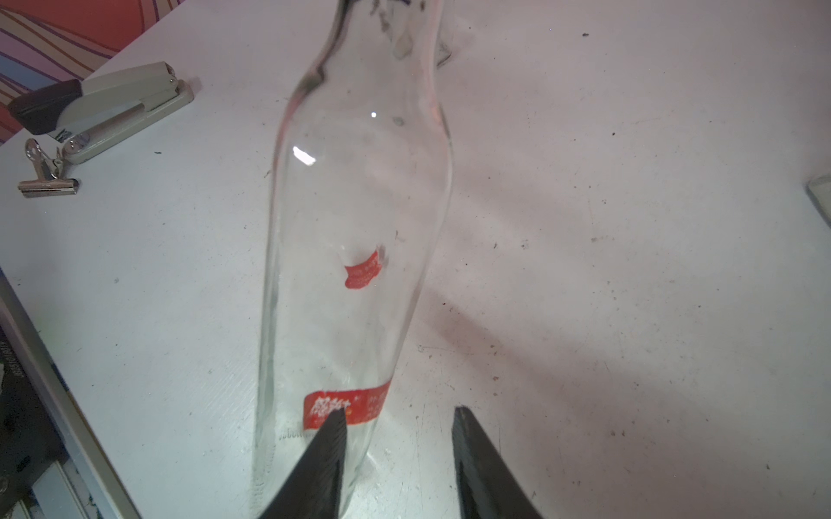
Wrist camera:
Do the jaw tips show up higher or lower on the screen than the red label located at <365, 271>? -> Lower.
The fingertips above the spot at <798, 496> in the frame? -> Yes.
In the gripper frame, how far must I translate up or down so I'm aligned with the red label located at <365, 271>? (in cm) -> Down: 2.9 centimetres.
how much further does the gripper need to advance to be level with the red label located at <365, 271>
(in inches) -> 5.9 inches.
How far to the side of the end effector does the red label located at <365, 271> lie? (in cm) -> Left: 3.2 centimetres.
